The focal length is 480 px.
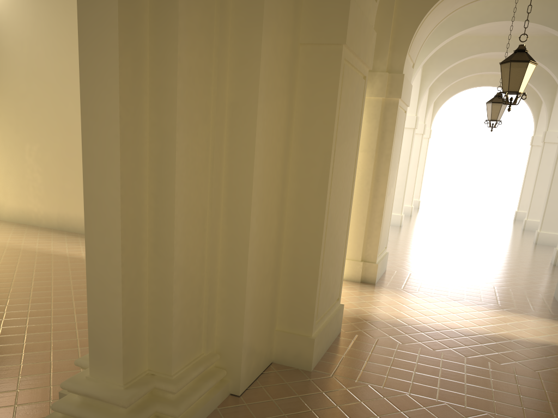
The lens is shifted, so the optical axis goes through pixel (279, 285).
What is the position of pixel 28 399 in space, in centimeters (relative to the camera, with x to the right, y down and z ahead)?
(-243, 111, 462)

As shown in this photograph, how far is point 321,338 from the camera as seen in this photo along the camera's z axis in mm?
5889

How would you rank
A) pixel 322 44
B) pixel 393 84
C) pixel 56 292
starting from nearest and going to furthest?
pixel 322 44, pixel 56 292, pixel 393 84

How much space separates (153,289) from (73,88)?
9370 mm

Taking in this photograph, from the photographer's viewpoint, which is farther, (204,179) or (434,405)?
(434,405)

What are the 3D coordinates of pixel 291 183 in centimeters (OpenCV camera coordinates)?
(14, -113, 528)

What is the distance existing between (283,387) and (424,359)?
2155 mm

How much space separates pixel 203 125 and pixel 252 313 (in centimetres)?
190

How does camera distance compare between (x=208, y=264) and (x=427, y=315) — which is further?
(x=427, y=315)

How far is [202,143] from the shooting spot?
409 centimetres

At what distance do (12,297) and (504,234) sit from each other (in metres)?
16.9

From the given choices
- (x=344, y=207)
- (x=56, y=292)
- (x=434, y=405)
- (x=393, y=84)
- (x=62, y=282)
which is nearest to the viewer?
(x=434, y=405)

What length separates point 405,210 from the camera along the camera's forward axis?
853 inches

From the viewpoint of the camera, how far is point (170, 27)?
3512 mm

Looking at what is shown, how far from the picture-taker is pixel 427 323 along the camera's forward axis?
7698 mm

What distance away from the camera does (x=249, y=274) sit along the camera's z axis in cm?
469

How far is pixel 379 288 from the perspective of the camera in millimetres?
9472

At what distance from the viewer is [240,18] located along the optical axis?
13.4 feet

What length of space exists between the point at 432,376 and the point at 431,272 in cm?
580

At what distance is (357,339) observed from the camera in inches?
267

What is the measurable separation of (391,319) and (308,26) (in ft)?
15.1

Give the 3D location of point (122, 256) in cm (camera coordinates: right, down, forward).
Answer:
(-123, -22, 374)
